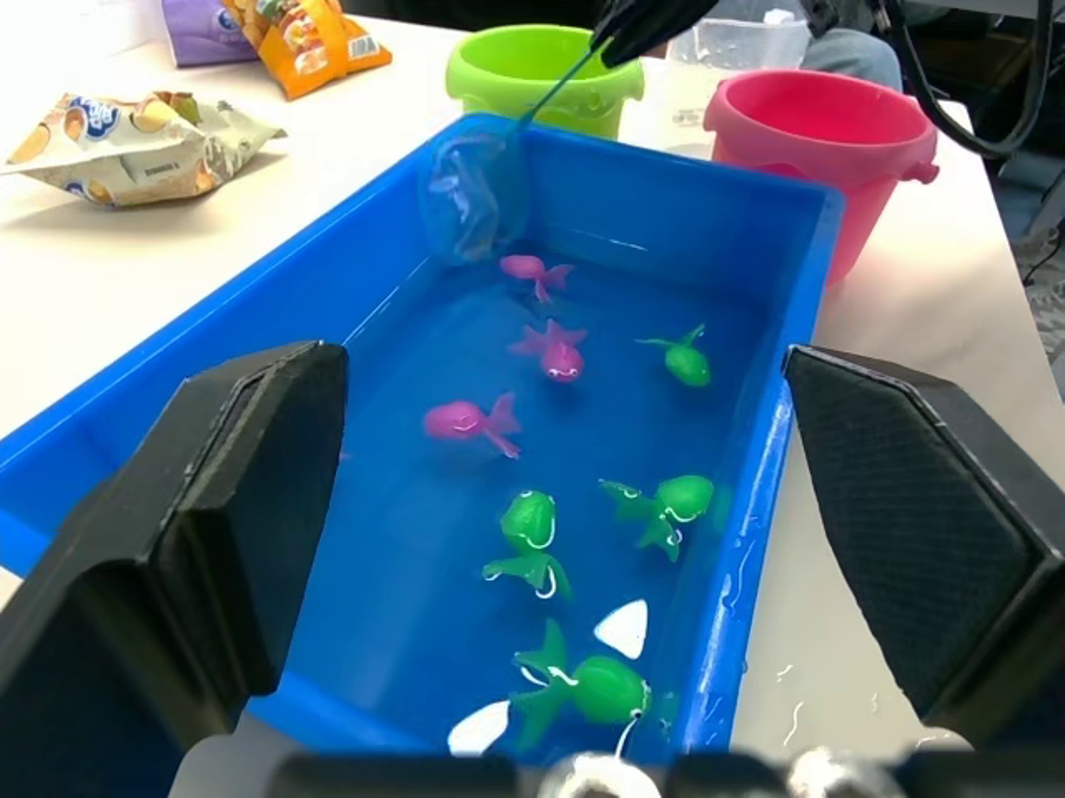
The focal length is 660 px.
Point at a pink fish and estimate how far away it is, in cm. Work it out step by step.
Position in the image: (460, 419)
Opposite edges: (436, 437), (518, 424)
Apparent size = √((518 - 436)² + (437 - 424)²) = 83 px
Real size ≈ 3.4 cm
Distance from the camera = focal length · real size / apparent size = 660 · 3.4 / 83 = 27.0 cm
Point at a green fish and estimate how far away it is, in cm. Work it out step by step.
Position in the image: (526, 524)
Opposite edges: (527, 581), (553, 505)
Apparent size = √((553 - 527)² + (581 - 505)²) = 80 px
Real size ≈ 2.7 cm
Distance from the camera = focal length · real size / apparent size = 660 · 2.7 / 80 = 22.3 cm
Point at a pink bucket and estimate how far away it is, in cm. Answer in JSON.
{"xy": [829, 117], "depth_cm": 40.6}
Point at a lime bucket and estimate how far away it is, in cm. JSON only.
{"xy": [523, 57], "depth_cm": 45.2}
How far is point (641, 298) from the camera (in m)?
0.345
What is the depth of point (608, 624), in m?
0.204
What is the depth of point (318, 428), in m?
0.082
